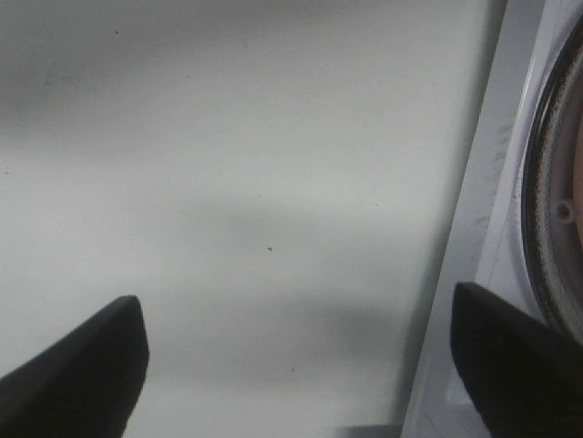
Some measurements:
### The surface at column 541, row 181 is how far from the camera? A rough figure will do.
I'd estimate 0.20 m.

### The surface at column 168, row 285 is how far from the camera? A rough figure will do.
I'd estimate 0.24 m.

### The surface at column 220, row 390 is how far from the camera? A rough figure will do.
I'd estimate 0.25 m.

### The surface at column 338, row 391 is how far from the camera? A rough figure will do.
I'd estimate 0.27 m.

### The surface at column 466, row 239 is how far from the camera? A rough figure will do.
I'd estimate 0.23 m.

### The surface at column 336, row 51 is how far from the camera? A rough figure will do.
I'd estimate 0.24 m.

